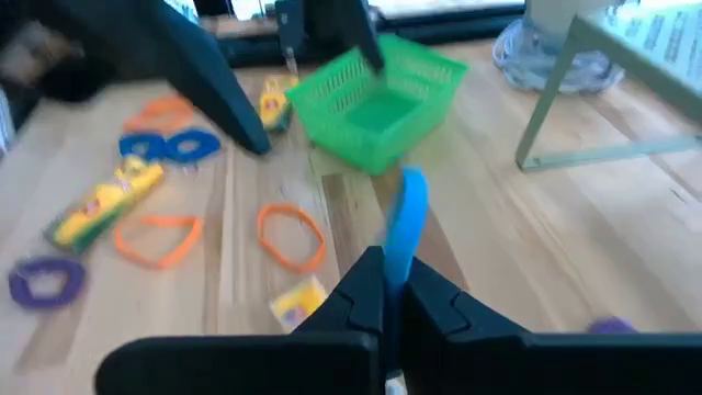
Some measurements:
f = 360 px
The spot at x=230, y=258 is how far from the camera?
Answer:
The range from the camera to the spot at x=230, y=258 is 27.3 cm.
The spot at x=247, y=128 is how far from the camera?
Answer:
The range from the camera to the spot at x=247, y=128 is 9.7 cm.
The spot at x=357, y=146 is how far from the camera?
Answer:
The range from the camera to the spot at x=357, y=146 is 31.1 cm.
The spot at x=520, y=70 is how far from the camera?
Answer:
The range from the camera to the spot at x=520, y=70 is 42.4 cm.
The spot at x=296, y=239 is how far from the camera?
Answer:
The range from the camera to the spot at x=296, y=239 is 28.3 cm.
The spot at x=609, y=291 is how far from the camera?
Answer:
The range from the camera to the spot at x=609, y=291 is 24.6 cm.
